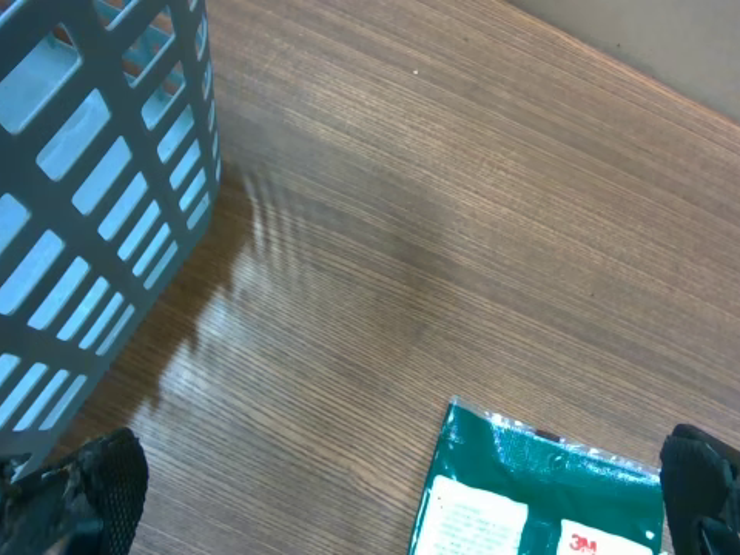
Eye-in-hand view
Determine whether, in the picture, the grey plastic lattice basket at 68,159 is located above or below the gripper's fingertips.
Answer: Above.
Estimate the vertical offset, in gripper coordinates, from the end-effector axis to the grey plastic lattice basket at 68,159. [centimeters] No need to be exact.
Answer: 4 centimeters up.
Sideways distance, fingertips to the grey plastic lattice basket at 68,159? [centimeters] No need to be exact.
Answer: 10 centimeters to the left.
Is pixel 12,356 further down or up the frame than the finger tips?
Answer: Up.
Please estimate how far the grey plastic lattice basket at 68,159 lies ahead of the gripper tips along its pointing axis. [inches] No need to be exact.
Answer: About 3 inches.
